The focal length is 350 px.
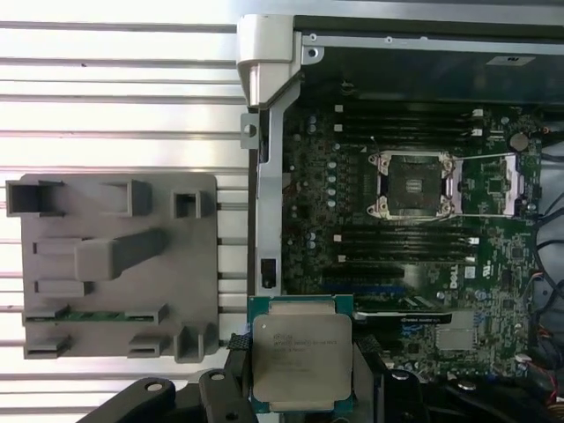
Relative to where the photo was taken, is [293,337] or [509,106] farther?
[509,106]

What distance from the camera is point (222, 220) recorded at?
397 mm

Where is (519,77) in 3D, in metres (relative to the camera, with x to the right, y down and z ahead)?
(0.209, -0.122, 0.303)

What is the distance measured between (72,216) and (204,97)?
19.8cm

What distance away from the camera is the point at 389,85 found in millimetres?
333

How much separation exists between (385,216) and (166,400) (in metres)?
0.327

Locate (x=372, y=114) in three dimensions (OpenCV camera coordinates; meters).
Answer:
(0.099, -0.111, 0.379)

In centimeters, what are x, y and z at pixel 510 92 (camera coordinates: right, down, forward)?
(22.9, -12.3, 34.4)

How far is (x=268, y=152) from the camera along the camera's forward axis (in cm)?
24.6

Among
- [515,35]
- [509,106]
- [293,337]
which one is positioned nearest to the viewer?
[293,337]

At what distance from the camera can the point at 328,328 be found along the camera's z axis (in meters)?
0.144

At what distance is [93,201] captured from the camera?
38.5cm

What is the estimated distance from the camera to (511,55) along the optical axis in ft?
0.798

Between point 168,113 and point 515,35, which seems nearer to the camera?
point 515,35

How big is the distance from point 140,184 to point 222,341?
0.200m

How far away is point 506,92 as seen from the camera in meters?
0.345

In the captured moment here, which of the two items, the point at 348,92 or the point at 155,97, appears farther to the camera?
the point at 155,97

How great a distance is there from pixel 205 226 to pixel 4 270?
0.774ft

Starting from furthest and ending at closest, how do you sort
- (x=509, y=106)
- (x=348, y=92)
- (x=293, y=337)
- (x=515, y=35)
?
(x=509, y=106)
(x=348, y=92)
(x=515, y=35)
(x=293, y=337)

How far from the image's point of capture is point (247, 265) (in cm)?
38.6

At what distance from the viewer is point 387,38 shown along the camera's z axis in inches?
8.95

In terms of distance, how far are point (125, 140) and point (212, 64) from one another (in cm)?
13.0

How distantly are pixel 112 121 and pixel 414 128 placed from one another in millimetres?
336
